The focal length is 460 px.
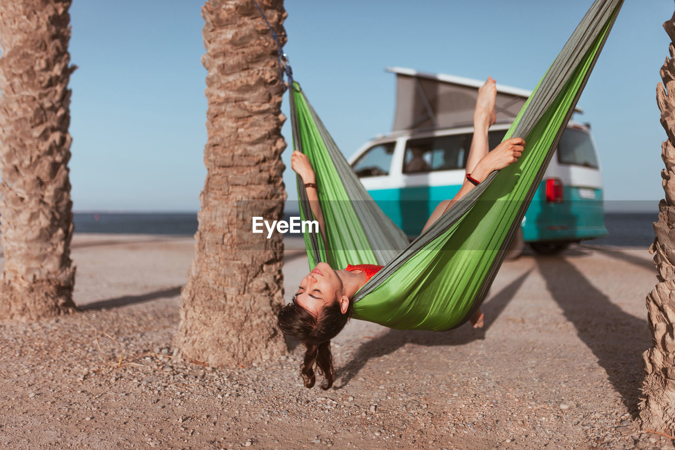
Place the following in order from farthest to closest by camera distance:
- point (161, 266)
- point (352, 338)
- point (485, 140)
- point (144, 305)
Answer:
1. point (161, 266)
2. point (144, 305)
3. point (352, 338)
4. point (485, 140)

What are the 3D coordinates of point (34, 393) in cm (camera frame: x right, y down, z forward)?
(-164, 91, 249)

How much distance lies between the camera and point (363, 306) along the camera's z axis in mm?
2295

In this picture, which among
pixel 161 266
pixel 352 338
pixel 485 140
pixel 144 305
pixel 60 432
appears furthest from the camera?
pixel 161 266

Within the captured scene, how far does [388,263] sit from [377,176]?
5499 mm

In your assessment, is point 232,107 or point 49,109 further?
point 49,109

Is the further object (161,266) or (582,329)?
(161,266)

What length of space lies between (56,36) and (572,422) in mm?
4790

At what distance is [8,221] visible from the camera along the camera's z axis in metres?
3.89

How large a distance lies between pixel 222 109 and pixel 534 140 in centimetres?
191

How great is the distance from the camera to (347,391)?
2.69 m

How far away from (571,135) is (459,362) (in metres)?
4.93

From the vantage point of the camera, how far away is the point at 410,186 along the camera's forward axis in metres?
7.24

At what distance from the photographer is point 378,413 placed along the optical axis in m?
2.40

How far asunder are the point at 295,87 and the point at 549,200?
463 cm

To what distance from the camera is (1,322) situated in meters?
3.74

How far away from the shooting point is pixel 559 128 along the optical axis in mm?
2418

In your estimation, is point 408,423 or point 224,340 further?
point 224,340

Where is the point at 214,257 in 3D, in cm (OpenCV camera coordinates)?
(-81, 21, 305)

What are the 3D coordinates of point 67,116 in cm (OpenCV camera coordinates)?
(-241, -96, 410)

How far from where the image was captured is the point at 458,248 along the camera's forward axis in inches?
92.0

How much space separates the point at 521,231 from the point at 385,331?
11.2 ft

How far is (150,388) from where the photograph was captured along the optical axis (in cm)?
261
